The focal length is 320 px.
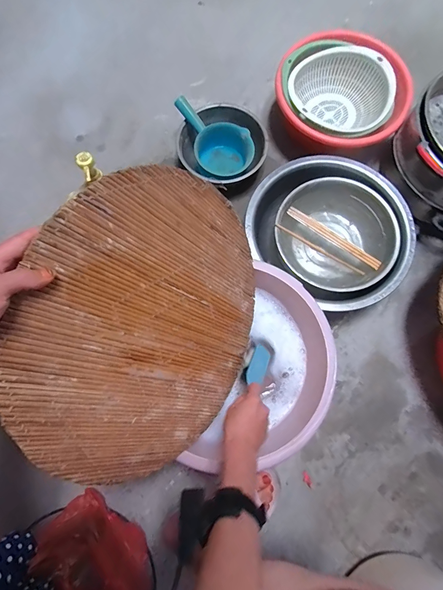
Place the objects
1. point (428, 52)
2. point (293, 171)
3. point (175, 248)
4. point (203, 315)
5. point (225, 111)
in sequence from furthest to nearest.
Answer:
point (428, 52), point (225, 111), point (293, 171), point (203, 315), point (175, 248)

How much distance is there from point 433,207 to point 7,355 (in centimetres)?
87.5

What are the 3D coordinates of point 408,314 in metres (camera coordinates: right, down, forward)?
(0.437, 0.046, 0.753)

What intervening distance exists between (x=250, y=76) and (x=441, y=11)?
0.64m

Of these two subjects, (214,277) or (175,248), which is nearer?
(175,248)

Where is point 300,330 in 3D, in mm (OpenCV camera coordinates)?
(165, 74, 671)

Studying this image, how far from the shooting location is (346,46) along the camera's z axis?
0.78 metres

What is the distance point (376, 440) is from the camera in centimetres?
67.6

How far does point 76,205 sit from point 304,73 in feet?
2.48

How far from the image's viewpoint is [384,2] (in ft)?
3.29

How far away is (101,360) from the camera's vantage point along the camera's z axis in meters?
0.38

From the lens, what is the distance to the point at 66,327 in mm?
344

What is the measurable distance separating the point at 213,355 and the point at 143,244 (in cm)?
23.9

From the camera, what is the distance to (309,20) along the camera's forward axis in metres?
0.98

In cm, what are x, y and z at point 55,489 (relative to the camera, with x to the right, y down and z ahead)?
(-34.5, 40.5, 66.9)

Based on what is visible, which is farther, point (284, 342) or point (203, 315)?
point (284, 342)

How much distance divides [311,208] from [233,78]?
45.1cm

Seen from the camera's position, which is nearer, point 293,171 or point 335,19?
point 293,171

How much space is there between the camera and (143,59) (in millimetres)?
892

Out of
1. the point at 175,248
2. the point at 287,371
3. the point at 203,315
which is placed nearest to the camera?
the point at 175,248

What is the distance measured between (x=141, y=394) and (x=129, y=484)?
0.34m

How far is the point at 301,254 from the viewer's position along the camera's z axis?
0.76 meters

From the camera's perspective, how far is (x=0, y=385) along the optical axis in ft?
1.00
